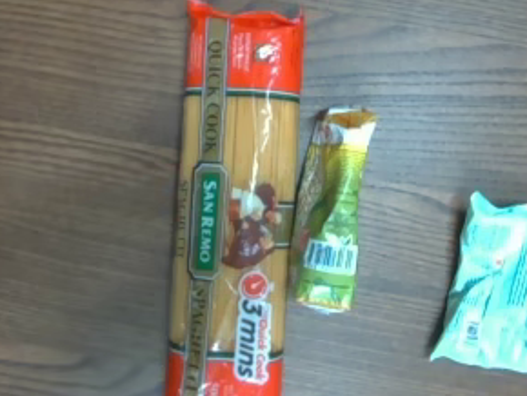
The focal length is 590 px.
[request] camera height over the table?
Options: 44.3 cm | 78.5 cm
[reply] 44.3 cm
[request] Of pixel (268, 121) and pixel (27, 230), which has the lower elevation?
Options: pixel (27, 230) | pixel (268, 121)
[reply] pixel (27, 230)
